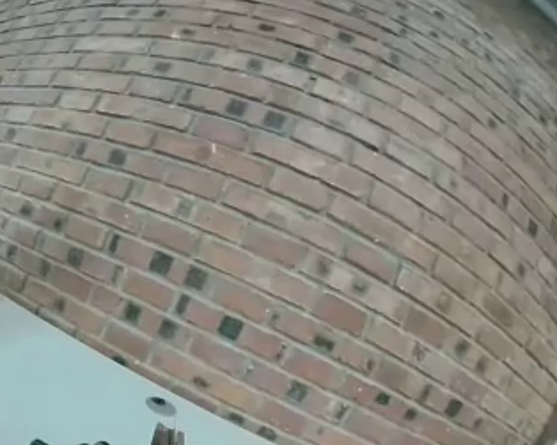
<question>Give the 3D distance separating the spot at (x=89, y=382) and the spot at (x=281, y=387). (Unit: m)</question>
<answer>0.367 m</answer>
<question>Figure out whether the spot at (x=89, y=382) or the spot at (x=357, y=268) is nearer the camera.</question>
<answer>the spot at (x=89, y=382)</answer>
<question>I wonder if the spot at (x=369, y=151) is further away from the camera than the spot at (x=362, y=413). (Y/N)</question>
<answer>Y</answer>
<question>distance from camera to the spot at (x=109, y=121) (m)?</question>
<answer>0.547 m</answer>
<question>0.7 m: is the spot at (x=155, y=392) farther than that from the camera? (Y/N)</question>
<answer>N</answer>
